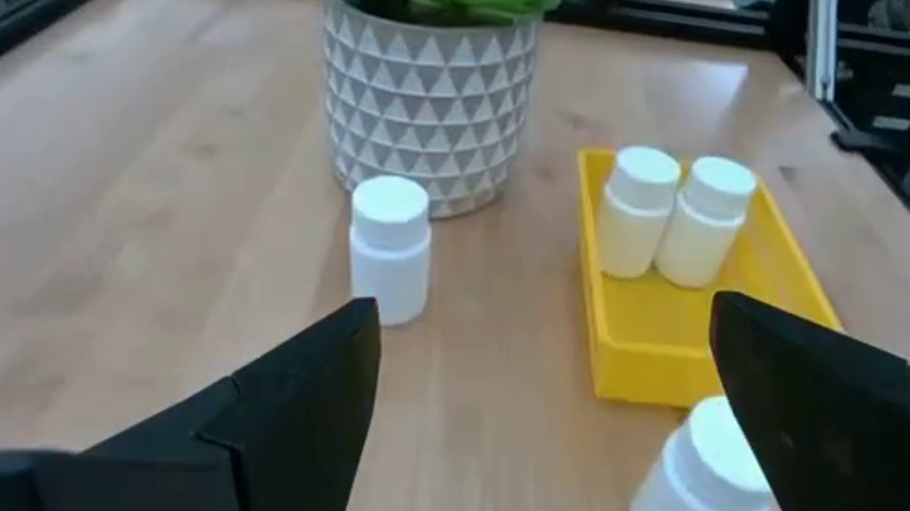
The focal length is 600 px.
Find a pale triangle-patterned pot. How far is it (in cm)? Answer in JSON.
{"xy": [427, 83], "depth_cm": 32.1}
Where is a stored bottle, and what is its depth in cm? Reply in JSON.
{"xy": [713, 200], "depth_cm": 32.0}
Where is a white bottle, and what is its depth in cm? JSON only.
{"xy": [390, 200], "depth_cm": 28.3}
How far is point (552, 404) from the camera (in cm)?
29.0
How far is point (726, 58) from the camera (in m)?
0.662
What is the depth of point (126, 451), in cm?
5.6
